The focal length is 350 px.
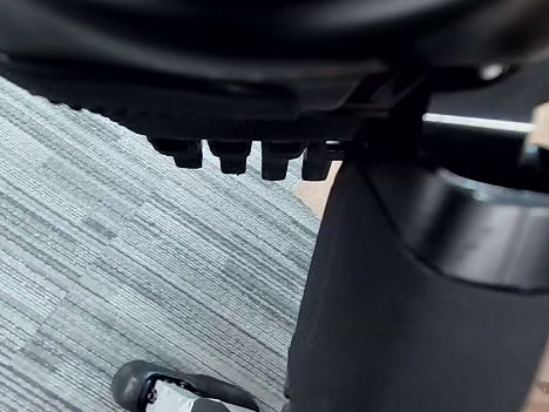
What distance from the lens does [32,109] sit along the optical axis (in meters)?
0.521

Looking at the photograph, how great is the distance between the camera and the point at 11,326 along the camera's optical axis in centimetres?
44.3

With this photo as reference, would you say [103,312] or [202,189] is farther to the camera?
[202,189]

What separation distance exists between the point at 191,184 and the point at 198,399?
32.6cm

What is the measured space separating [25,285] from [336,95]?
1.789ft

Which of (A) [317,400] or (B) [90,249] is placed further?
(B) [90,249]

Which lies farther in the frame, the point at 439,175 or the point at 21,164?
the point at 21,164

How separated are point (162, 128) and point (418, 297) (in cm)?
6.3

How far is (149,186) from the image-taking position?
542 mm

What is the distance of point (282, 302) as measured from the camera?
1.811 ft

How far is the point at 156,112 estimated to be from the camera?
6.4 cm

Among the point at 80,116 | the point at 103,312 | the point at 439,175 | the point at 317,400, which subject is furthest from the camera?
the point at 80,116

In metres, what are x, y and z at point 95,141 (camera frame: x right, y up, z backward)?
(-0.282, 0.102, -0.537)

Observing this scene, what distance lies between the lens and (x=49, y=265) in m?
0.474

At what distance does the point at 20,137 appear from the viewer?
50.6 cm

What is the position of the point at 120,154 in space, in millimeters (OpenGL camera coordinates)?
(-245, 82, -542)

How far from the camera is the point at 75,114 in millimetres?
539

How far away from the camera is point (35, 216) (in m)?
0.485

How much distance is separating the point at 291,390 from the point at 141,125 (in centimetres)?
6.9

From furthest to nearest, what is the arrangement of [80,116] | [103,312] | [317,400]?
[80,116] > [103,312] > [317,400]

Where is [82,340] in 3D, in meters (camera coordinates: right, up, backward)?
(-0.257, -0.180, -0.463)

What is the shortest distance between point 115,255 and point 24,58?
50.3cm

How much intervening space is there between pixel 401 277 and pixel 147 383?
18.46 inches
